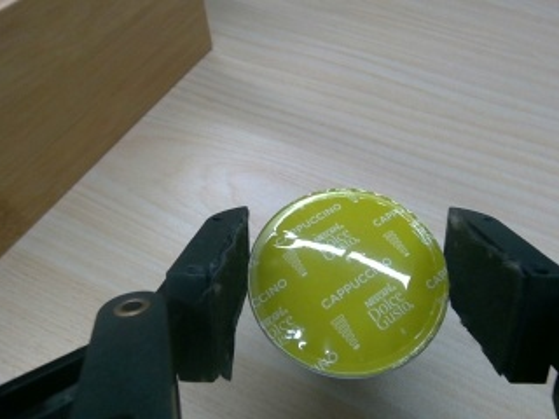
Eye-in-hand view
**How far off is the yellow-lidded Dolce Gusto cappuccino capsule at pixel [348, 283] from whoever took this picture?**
8.3 cm.

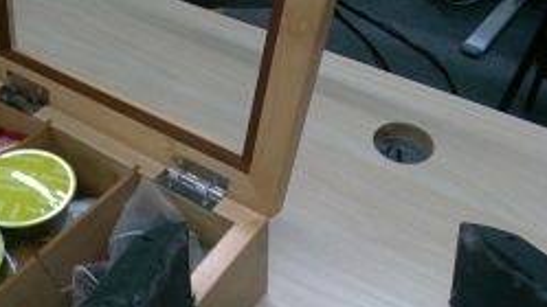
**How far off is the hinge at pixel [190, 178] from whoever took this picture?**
26.0 cm.

